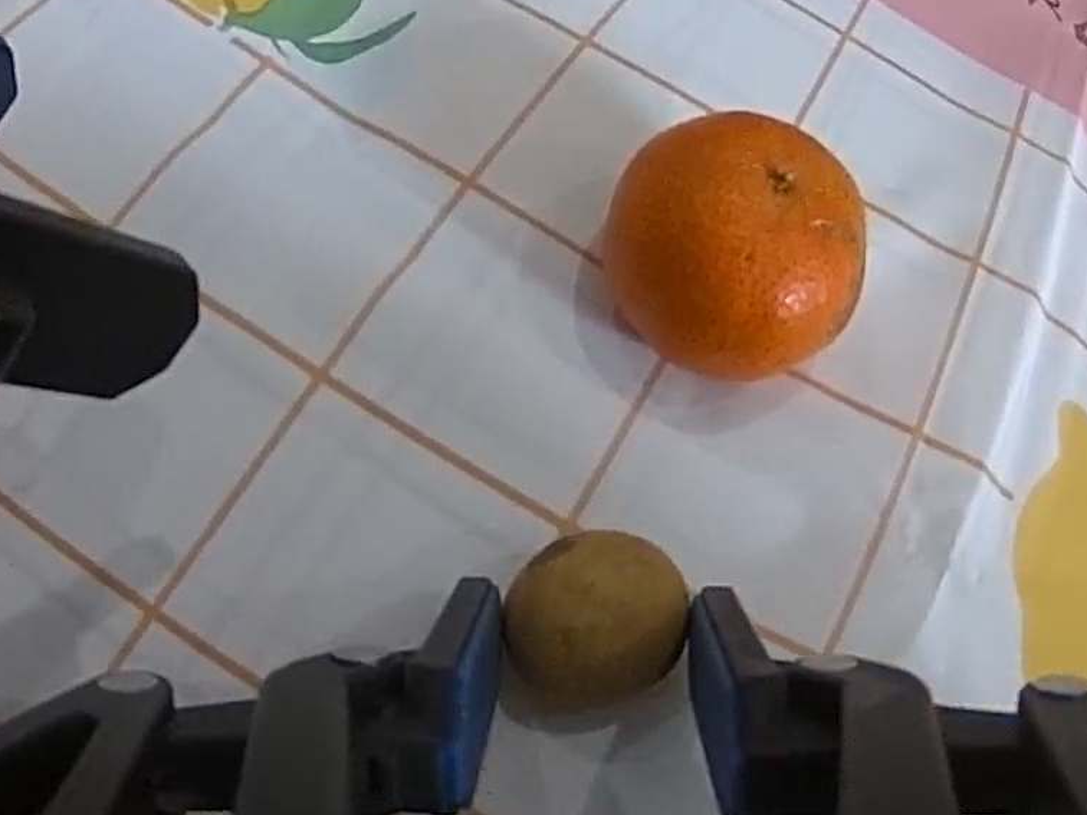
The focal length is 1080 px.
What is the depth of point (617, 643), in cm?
13.9
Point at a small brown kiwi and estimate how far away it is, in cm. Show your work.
Location: (594, 613)
Edge pixels: (596, 531), (596, 707)
Size in the image = 707 - 531 = 176 px
Physical size ≈ 2.4 cm
Distance from the camera = focal length * physical size / size in the image = 1080 * 2.4 / 176 = 14.7 cm
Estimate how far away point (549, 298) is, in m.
0.196
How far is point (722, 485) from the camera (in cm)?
18.6
